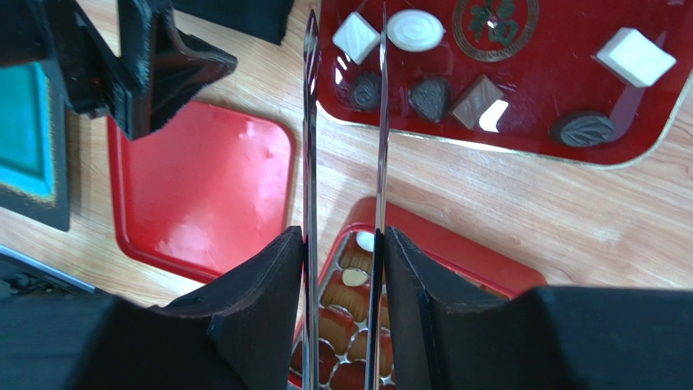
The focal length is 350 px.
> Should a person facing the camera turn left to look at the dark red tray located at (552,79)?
yes
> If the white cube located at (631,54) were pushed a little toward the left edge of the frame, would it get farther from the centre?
no
